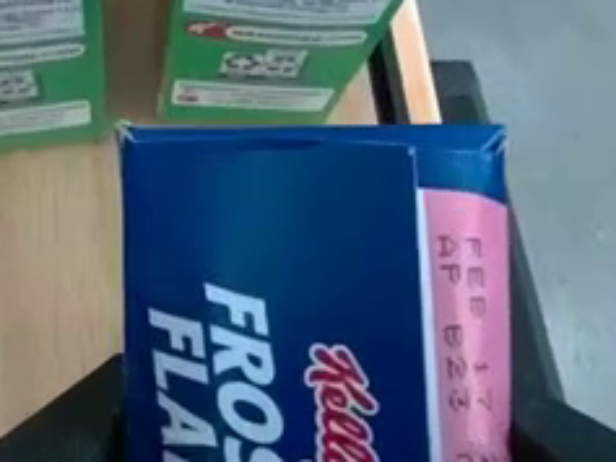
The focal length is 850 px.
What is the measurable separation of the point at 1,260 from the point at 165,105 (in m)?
0.053

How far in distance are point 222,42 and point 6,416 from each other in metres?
0.097

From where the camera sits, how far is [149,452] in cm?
7.9

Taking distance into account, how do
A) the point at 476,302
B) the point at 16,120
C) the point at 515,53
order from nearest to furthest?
the point at 476,302 < the point at 16,120 < the point at 515,53

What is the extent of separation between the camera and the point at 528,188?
1356 mm

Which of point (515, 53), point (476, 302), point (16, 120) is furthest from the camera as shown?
point (515, 53)

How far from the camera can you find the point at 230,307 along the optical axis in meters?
0.079

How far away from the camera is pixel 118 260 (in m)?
0.201

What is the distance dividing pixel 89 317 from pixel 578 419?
135mm

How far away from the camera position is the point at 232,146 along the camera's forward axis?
0.265ft

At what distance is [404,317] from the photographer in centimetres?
7.7

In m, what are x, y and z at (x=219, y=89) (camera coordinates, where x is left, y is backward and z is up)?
(0.020, -0.189, 0.032)

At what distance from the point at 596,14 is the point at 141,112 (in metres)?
1.399

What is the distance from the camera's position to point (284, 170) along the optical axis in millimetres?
79

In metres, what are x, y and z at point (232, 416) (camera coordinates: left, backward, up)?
(0.007, -0.077, -0.017)

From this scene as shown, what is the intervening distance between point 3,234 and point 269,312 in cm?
13.7

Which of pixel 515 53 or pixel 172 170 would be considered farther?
pixel 515 53

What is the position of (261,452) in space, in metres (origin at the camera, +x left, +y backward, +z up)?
(0.004, -0.077, -0.020)

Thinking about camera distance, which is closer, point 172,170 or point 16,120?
point 172,170

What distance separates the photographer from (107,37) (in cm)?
21.3

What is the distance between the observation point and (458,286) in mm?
78
